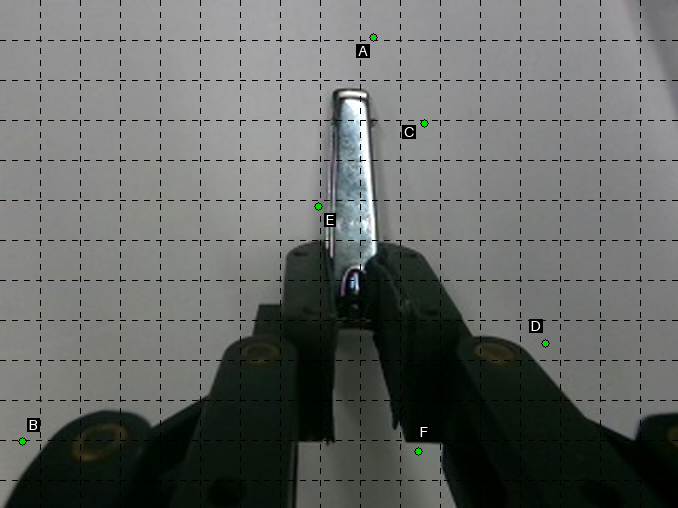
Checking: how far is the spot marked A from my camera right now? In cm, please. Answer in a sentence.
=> It's about 11.3 cm away.
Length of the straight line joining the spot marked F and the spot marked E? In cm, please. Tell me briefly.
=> About 6.4 cm, straight-line.
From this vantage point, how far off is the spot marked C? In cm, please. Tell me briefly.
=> Looks like 11.2 cm.
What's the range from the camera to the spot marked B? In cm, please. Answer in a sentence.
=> It's 11.3 cm away.
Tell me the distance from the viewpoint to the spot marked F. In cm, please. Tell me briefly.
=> Maybe 11.2 cm.
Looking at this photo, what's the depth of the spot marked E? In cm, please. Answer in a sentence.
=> The spot marked E sits about 11.2 cm away.
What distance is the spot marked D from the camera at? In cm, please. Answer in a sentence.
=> It's 11.1 cm away.
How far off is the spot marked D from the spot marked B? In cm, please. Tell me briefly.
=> approx 13.3 cm
